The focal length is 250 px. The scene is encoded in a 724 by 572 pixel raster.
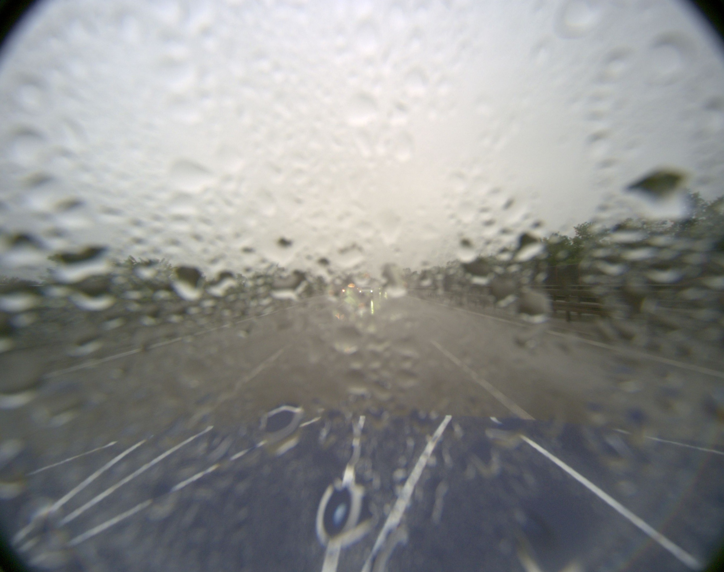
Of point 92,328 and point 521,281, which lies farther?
point 521,281

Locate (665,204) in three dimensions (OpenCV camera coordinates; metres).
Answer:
(31.62, -8.79, 26.59)

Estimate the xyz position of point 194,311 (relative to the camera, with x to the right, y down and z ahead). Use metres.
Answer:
(-9.67, 1.28, 14.56)

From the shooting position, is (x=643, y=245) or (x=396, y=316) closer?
(x=396, y=316)

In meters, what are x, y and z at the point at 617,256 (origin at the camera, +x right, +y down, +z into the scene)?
(29.84, -3.80, 29.78)

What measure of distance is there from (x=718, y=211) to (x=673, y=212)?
4.63 metres

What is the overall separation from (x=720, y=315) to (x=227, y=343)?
369 inches

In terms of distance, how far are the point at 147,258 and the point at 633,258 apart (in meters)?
46.6

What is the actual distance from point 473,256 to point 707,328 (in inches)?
3312

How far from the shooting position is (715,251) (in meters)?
20.2

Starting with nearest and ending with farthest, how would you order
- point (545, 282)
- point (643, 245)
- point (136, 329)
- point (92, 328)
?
point (92, 328)
point (136, 329)
point (643, 245)
point (545, 282)

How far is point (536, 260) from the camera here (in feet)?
143

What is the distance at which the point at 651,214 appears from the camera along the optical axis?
28211 millimetres

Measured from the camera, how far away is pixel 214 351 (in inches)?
273

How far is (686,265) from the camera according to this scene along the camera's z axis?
2211 centimetres

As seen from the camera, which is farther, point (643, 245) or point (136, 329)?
point (643, 245)

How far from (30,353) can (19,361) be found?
0.95m

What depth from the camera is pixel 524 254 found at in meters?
46.4

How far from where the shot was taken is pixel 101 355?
22.3 feet

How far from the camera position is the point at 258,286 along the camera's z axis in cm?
4498

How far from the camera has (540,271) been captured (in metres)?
40.7

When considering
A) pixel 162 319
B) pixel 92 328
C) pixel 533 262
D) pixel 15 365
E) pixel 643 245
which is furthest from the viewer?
pixel 533 262

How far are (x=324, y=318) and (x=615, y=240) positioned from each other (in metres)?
38.2
